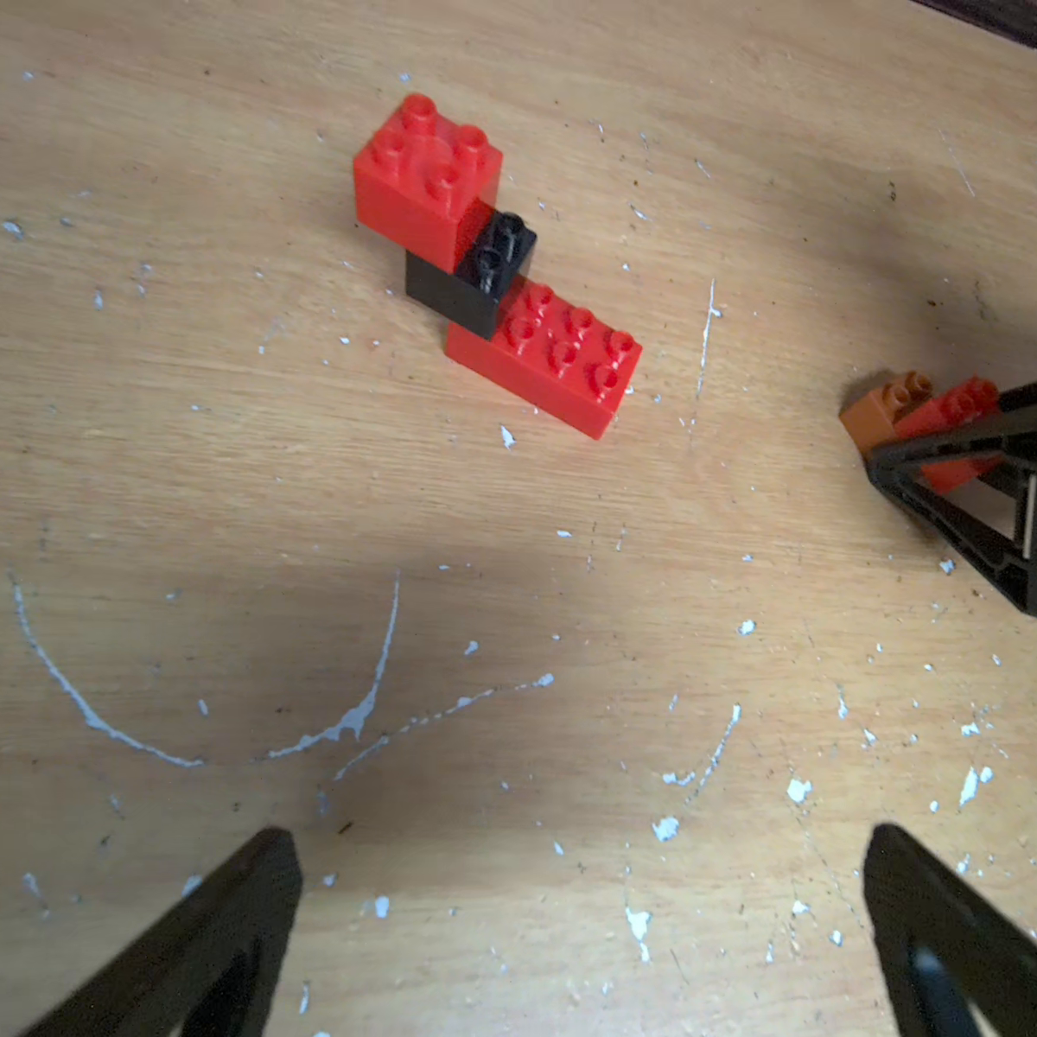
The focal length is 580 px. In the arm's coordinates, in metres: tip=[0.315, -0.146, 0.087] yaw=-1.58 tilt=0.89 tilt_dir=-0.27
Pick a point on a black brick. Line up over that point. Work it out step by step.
Black brick: pixel (480, 268)
Going straight down, the gripper lands at: (484, 821)
Error right in the image ≈ -0.016 m
Error up in the image ≈ 0.145 m
Image right, in the arm's axes = (cos(yaw), sin(yaw)) = (cos(-1.58), sin(-1.58)) = (-0.009, -1.000)
Image up, in the arm's axes = (-sin(yaw), cos(yaw)) = (1.000, -0.009)
Move = error right × image right + error up × image up = -0.016 × (-0.009, -1.000) + 0.145 × (1.000, -0.009) = (0.145, 0.015) m
Goal = tip + move = (0.315, -0.146) + (0.145, 0.015) = (0.460, -0.131) m
Length of the move = √(0.145² + 0.015²) = 0.146 m
Lined up before moving (within 0.02 m)? 0.146 ≥ 0.02, so no
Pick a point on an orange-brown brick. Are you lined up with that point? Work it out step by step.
Orange-brown brick: pixel (875, 409)
Going straight down, the gripper lands at: (484, 821)
Error right in the image ≈ 0.149 m
Error up in the image ≈ 0.140 m
Image right, in the arm's axes = (cos(yaw), sin(yaw)) = (cos(-1.58), sin(-1.58)) = (-0.009, -1.000)
Image up, in the arm's axes = (-sin(yaw), cos(yaw)) = (1.000, -0.009)
Move = error right × image right + error up × image up = 0.149 × (-0.009, -1.000) + 0.140 × (1.000, -0.009) = (0.139, -0.150) m
Goal = tip + move = (0.315, -0.146) + (0.139, -0.150) = (0.454, -0.296) m
Length of the move = √(0.139² + (-0.150)²) = 0.205 m
Lined up (within 0.02 m)? 0.205 ≥ 0.02, so no
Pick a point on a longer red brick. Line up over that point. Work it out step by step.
Longer red brick: pixel (554, 369)
Going straight down, the gripper lands at: (484, 821)
Error right in the image ≈ 0.014 m
Error up in the image ≈ 0.131 m
Image right, in the arm's axes = (cos(yaw), sin(yaw)) = (cos(-1.58), sin(-1.58)) = (-0.009, -1.000)
Image up, in the arm's axes = (-sin(yaw), cos(yaw)) = (1.000, -0.009)
Move = error right × image right + error up × image up = 0.014 × (-0.009, -1.000) + 0.131 × (1.000, -0.009) = (0.131, -0.015) m
Goal = tip + move = (0.315, -0.146) + (0.131, -0.015) = (0.446, -0.161) m
Length of the move = √(0.131² + (-0.015)²) = 0.132 m
Lined up before moving (within 0.02 m)? 0.132 ≥ 0.02, so no
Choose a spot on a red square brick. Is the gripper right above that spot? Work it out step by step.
Red square brick: pixel (422, 170)
Going straight down, the gripper lands at: (484, 821)
Error right in the image ≈ -0.035 m
Error up in the image ≈ 0.159 m
Image right, in the arm's axes = (cos(yaw), sin(yaw)) = (cos(-1.58), sin(-1.58)) = (-0.009, -1.000)
Image up, in the arm's axes = (-sin(yaw), cos(yaw)) = (1.000, -0.009)
Move = error right × image right + error up × image up = -0.035 × (-0.009, -1.000) + 0.159 × (1.000, -0.009) = (0.159, 0.034) m
Goal = tip + move = (0.315, -0.146) + (0.159, 0.034) = (0.474, -0.112) m
Length of the move = √(0.159² + 0.034²) = 0.163 m
Lined up (within 0.02 m)? 0.163 ≥ 0.02, so no
